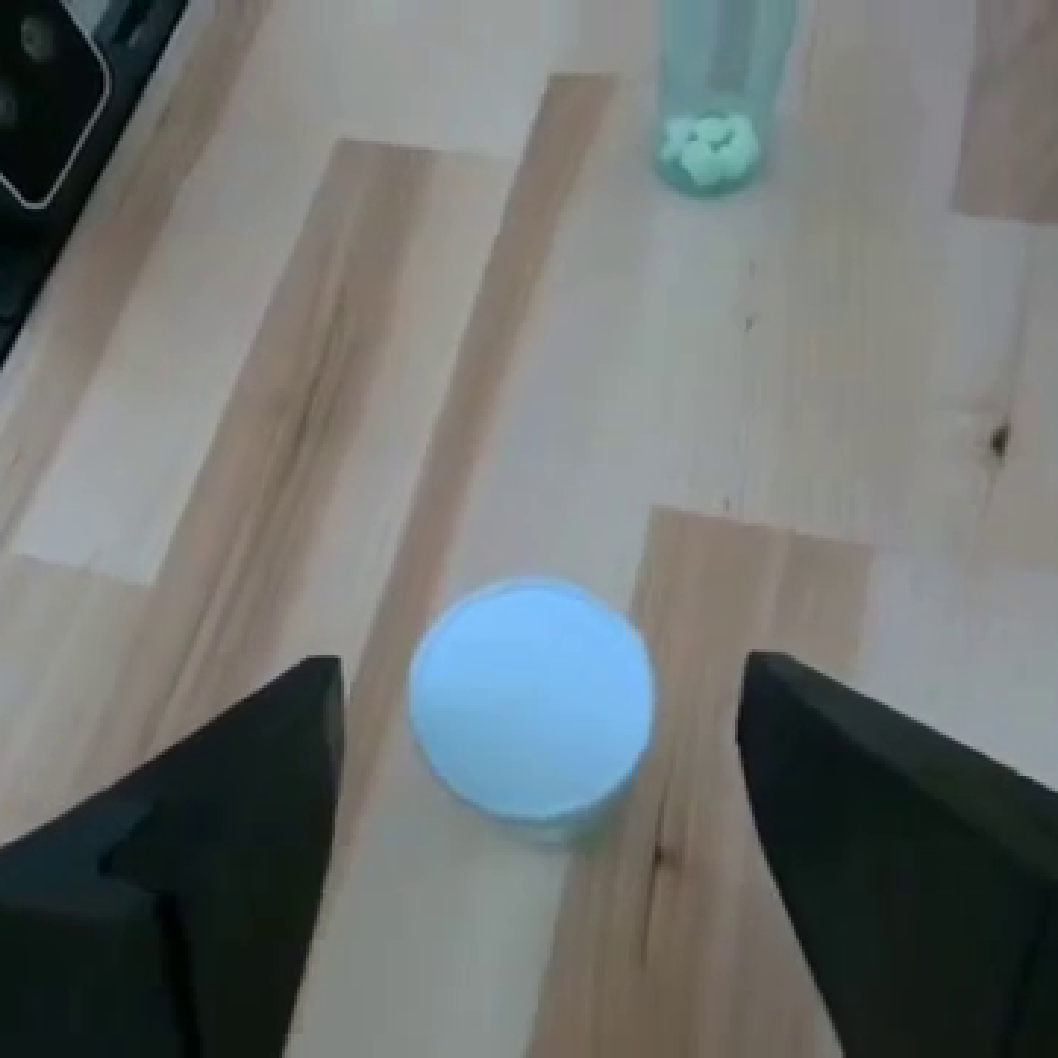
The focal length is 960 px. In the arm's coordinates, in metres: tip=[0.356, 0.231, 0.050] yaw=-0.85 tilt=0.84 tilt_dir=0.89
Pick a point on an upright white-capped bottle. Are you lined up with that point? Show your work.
Upright white-capped bottle: at (530, 697)
Going straight down, the gripper lands at: (548, 697)
Offset right in the picture ≈ -0.001 m
Offset up in the picture ≈ -0.003 m
Picture right, in the arm's axes = (cos(yaw), sin(yaw)) = (cos(-0.85), sin(-0.85)) = (0.660, -0.751)
Picture up, in the arm's axes = (-sin(yaw), cos(yaw)) = (0.751, 0.660)
Move = offset right × picture right + offset up × picture up = -0.001 × (0.660, -0.751) + (-0.003) × (0.751, 0.660) = (-0.003, -0.001) m
New position = tip + move = (0.356, 0.231) + (-0.003, -0.001) = (0.353, 0.230) m
Length of the move = √((-0.003)² + (-0.001)²) = 0.003 m
Lined up (within 0.02 m)? 0.003 < 0.02, so yes
